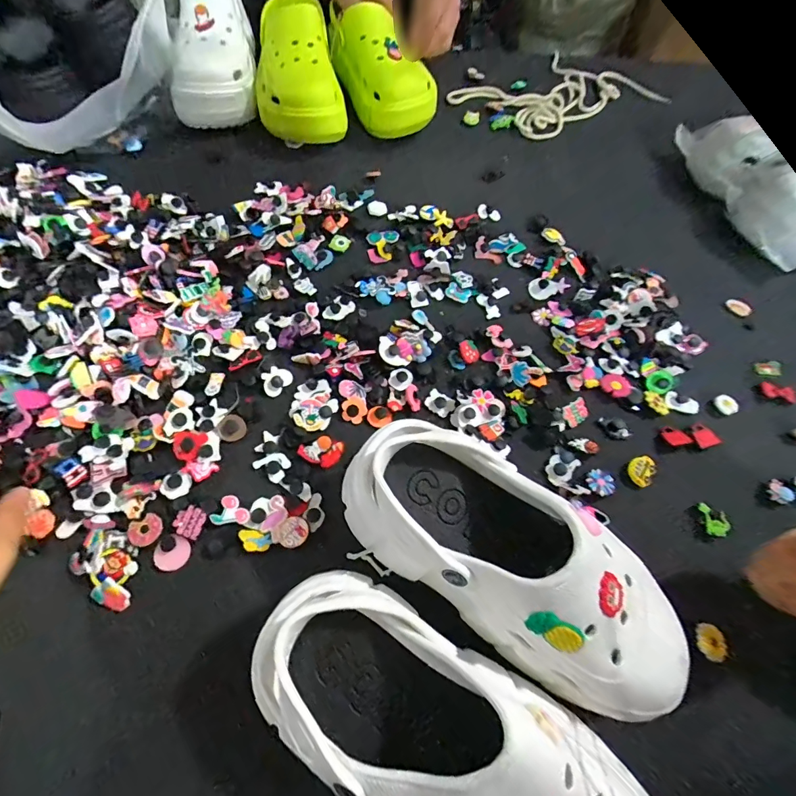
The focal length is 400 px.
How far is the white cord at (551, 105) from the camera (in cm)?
64.6
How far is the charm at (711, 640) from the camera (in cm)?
31.3
